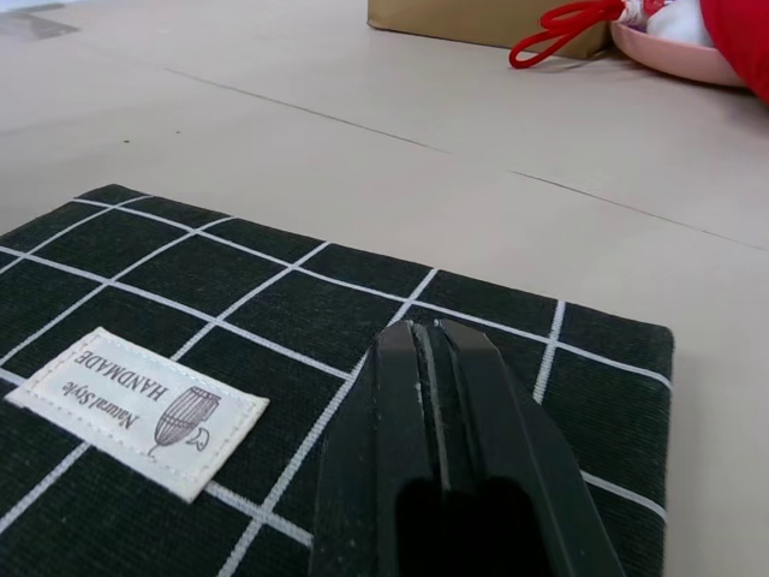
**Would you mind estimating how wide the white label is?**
Roughly 2.6cm

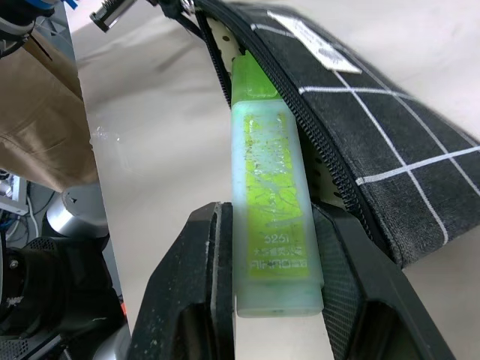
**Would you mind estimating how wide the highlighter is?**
Roughly 2.4cm

